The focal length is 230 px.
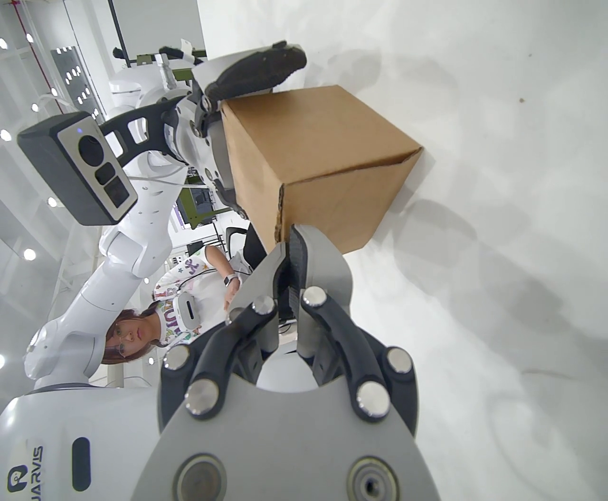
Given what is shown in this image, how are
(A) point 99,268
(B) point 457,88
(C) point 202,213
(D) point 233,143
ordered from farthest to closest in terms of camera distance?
(C) point 202,213, (A) point 99,268, (D) point 233,143, (B) point 457,88

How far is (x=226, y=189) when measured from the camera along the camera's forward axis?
0.184 meters

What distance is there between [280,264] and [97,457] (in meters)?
0.459

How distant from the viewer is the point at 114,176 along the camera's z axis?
0.145m

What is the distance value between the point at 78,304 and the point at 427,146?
62.4 centimetres

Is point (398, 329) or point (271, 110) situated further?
point (398, 329)

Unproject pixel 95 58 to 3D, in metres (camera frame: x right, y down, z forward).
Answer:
(-4.352, -3.807, 4.397)

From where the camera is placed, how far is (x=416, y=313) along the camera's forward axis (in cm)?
15.6

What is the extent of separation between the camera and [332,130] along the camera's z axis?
116 millimetres

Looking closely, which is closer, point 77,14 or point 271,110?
point 271,110

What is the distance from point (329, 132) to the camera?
0.376 ft

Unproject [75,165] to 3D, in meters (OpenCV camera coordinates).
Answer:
(-0.126, -0.039, 0.120)

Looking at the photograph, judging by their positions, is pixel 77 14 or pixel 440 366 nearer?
pixel 440 366

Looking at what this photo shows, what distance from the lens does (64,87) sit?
449.1 cm

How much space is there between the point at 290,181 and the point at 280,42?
71 millimetres

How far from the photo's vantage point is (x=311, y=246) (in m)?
0.098

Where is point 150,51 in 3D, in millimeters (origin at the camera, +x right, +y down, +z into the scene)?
(-788, -986, 1135)

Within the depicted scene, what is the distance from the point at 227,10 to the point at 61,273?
607.1 cm

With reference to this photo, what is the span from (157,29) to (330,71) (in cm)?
153.0

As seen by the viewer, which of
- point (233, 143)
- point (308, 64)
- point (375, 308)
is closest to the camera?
point (233, 143)

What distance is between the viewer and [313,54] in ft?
0.531

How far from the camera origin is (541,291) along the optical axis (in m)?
0.082

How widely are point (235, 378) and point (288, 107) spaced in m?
0.131
